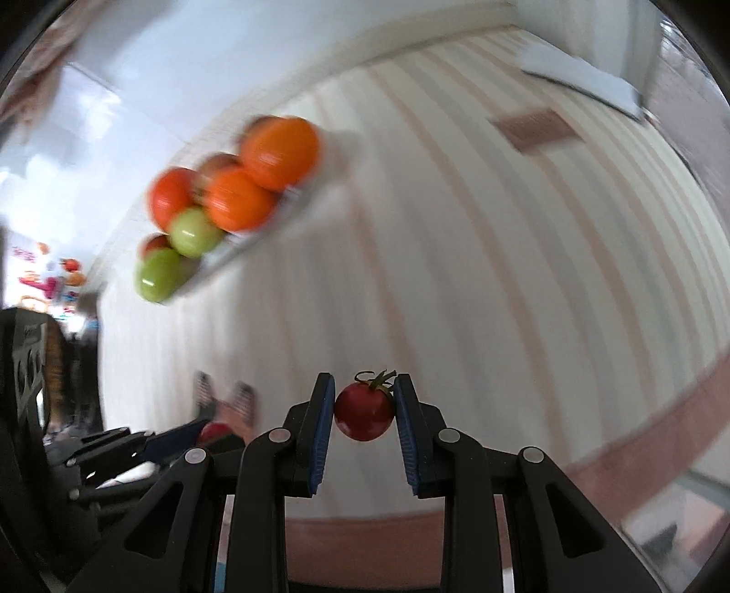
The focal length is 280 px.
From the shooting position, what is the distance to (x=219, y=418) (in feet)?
0.787

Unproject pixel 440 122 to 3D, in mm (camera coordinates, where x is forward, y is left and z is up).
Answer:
(218, -74, 179)

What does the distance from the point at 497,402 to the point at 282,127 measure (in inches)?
9.83

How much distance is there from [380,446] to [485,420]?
7.4 centimetres

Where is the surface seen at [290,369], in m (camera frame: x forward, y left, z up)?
(0.220, 0.058, -0.048)

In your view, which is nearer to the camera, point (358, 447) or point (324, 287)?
point (358, 447)

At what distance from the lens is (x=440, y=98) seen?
22.4 cm

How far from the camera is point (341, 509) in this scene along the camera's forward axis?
7.04 inches

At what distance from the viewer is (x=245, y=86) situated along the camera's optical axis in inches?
10.76

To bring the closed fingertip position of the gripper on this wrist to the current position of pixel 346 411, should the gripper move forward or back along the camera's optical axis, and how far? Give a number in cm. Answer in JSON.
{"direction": "back", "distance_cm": 1.9}

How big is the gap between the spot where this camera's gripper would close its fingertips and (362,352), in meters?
0.072

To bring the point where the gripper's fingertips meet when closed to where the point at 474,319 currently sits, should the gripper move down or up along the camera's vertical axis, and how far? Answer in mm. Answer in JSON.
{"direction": "up", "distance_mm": 30}

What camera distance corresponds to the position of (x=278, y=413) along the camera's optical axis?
216 millimetres

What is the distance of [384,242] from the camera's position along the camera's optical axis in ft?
0.696

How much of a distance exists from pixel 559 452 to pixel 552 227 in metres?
0.157

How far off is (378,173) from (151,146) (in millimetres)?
369

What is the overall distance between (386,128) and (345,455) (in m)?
0.293

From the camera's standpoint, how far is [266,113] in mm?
318

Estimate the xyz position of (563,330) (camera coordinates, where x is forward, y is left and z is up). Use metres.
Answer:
(0.151, -0.132, -0.013)

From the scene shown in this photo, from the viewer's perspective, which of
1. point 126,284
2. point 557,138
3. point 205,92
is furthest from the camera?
point 126,284

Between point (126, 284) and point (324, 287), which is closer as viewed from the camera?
point (324, 287)

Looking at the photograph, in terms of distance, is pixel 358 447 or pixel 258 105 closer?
pixel 358 447

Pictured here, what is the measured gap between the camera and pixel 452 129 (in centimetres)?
21.2

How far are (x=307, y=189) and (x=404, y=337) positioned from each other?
0.172 metres

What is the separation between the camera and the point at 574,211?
160 millimetres

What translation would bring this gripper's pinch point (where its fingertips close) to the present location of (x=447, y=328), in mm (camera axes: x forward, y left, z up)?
(53, -56, 24)

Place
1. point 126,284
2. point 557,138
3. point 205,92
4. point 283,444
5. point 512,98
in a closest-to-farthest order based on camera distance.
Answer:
1. point 283,444
2. point 557,138
3. point 512,98
4. point 205,92
5. point 126,284
